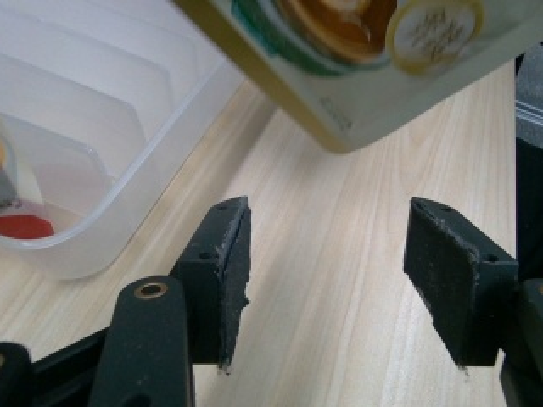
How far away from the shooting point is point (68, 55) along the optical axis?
0.814ft

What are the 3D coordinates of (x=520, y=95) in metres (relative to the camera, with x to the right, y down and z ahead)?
(0.918, -0.398, 1.292)

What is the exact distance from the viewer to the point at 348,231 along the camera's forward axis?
0.200 m

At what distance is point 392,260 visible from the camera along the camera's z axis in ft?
0.632

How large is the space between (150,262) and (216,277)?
12.0 centimetres

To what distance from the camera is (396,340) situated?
170 millimetres

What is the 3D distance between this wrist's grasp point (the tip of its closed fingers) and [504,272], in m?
0.053

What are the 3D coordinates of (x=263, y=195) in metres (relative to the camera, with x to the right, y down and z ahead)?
(-0.004, -0.004, 0.208)

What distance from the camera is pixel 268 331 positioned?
16.9cm

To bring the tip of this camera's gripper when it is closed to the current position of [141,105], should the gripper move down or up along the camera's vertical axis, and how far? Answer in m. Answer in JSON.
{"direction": "up", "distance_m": 0.068}

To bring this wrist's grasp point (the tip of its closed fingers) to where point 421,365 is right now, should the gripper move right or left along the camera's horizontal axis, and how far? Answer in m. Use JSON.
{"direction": "right", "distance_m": 0.052}

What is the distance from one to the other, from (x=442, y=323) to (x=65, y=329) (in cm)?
15.4

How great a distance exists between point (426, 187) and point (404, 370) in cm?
10.9

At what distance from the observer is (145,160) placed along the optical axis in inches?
6.03

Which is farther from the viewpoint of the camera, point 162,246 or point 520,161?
point 520,161

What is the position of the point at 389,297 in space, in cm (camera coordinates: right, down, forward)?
(5.9, 4.7, 18.1)

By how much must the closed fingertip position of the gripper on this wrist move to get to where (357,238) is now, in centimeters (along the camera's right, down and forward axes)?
(2.9, 1.1, 8.6)

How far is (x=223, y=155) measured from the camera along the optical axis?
221mm

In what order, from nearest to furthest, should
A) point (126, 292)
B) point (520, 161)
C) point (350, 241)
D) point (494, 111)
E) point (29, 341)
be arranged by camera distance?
point (126, 292), point (29, 341), point (350, 241), point (494, 111), point (520, 161)

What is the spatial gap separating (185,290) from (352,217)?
145 mm

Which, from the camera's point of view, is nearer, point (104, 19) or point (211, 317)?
point (211, 317)

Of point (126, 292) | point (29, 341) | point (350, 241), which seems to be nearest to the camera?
point (126, 292)

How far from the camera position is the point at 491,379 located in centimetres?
16.3

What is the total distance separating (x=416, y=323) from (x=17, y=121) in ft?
0.615

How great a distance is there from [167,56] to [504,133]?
24.5 centimetres

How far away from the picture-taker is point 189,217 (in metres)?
0.198
